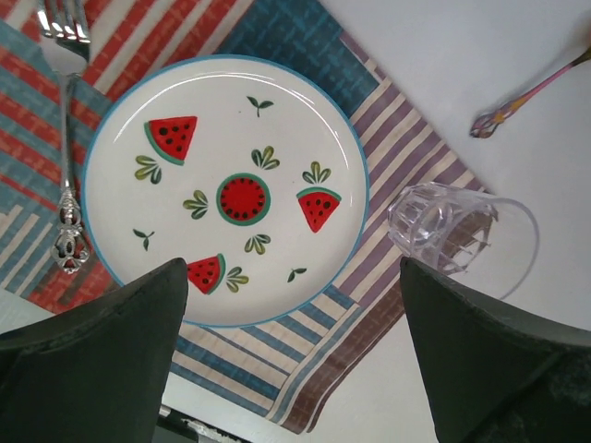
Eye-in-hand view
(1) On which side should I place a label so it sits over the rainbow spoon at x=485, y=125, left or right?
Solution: right
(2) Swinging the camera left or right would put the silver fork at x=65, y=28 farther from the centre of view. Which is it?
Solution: right
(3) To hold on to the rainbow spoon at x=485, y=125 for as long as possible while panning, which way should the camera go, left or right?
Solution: right
